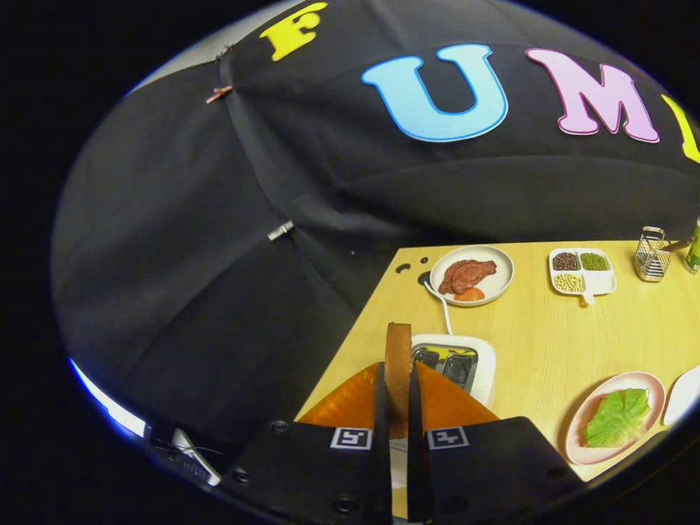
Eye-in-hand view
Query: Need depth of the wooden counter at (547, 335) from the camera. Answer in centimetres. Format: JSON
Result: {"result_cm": 29.2}
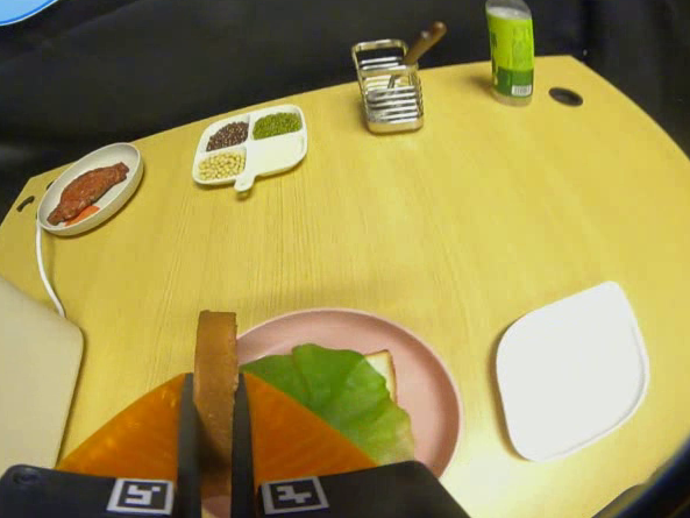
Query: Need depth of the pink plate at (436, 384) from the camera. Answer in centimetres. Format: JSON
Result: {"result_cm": 25.4}
